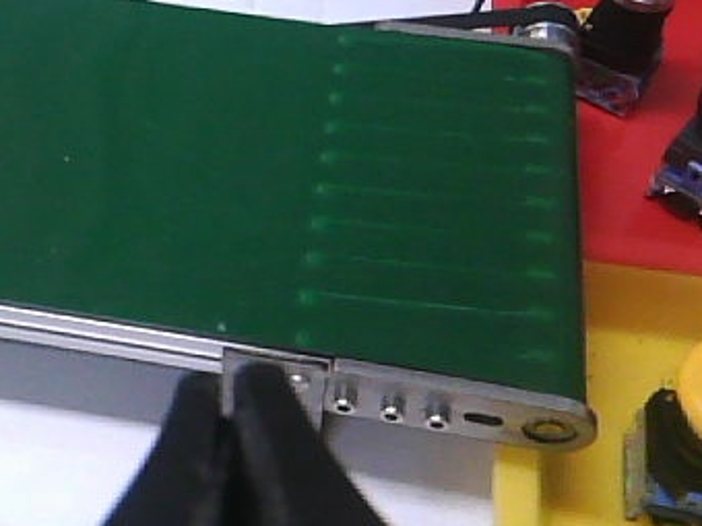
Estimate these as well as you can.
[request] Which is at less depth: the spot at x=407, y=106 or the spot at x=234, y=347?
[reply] spot at x=234, y=347
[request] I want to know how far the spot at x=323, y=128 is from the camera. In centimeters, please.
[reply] 36.7
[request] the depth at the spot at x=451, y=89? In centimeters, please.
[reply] 38.3
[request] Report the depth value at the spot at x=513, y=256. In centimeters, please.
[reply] 34.4
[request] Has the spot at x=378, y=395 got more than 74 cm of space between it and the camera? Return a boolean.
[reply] False
